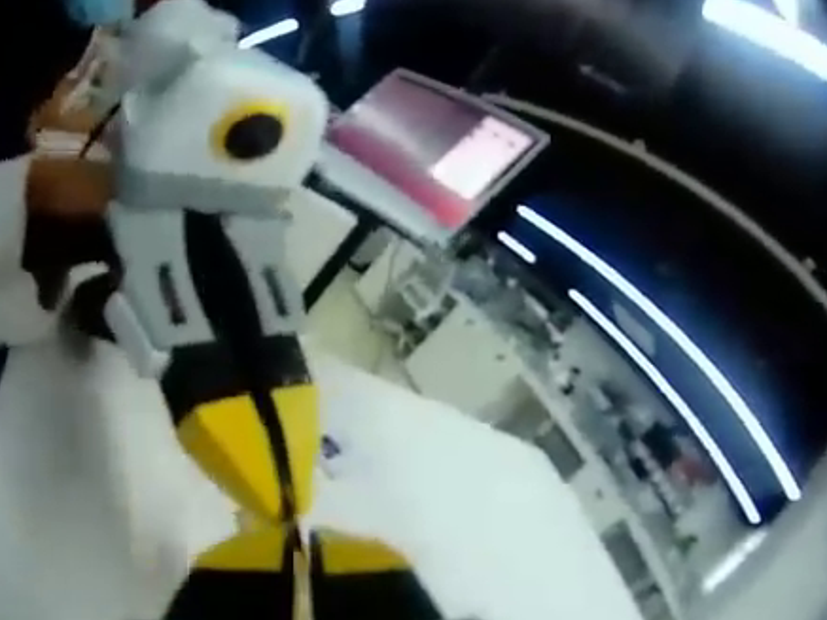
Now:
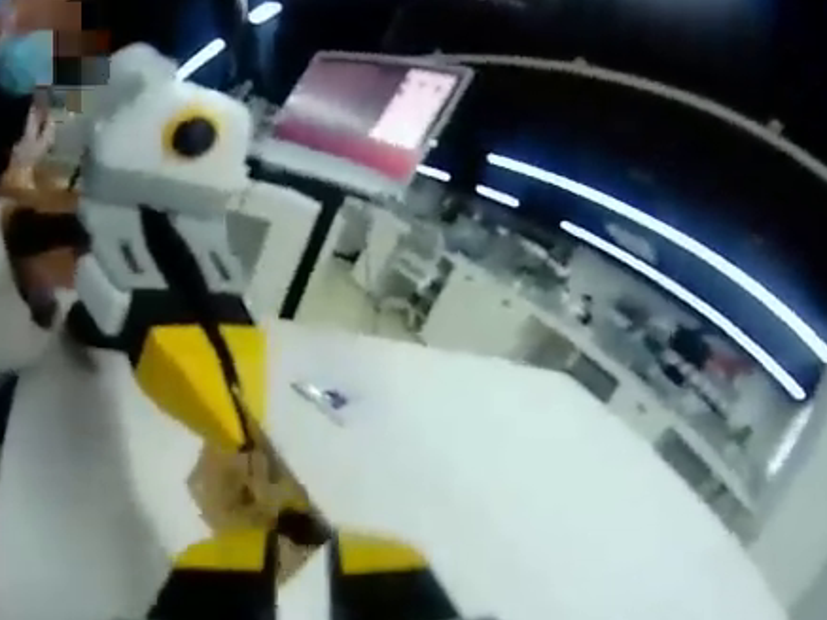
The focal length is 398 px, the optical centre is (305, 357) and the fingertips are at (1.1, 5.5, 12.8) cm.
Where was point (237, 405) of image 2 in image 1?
[283, 493]
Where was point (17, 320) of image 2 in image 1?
[21, 293]
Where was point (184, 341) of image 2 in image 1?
[232, 417]
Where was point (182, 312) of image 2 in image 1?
[231, 378]
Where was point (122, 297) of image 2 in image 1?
[160, 356]
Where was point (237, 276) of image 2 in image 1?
[295, 310]
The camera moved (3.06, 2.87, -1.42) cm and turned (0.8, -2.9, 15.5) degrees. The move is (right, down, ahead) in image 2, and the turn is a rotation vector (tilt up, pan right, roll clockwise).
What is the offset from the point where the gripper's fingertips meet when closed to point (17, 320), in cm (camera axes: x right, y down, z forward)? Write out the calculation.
Match in image 1: (21, 293)
Lens distortion: too large to triangulate
Depth ≈ 19.6 cm
Right of the camera ≈ -17.6 cm
Down from the camera ≈ -2.3 cm
Offset = (right, down, depth) - fingertips = (-17.6, -2.3, 19.6) - (1.1, 5.5, 12.8) = (-18.7, -7.8, 6.8) cm
Would closing now pinch that exact spot? no
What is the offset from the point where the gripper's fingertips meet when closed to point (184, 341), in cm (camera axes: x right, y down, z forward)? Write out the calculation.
Match in image 1: (232, 417)
Lens distortion: small
Corrected for the turn = (232, 417) rotated by (-0.8, 2.9, -15.5) degrees = (272, 437)
Parallax in y = 437 - 341 = 96 px
Pixels from centre = 437 - 357 = 80 px
Depth = (focal length · move down - pixels from centre · move ahead) / parallax = (398 · 2.87 - 80 · (-1.42)) / 96 = (1142.26 - (-113.6)) / 96 = 1255.86 / 96 = 13.1 cm
Right of the camera ≈ -4.1 cm
Down from the camera ≈ -0.6 cm
Offset = (right, down, depth) - fingertips = (-4.1, -0.6, 13.1) - (1.1, 5.5, 12.8) = (-5.2, -6.1, 0.3) cm
Would closing now pinch that exact spot? no
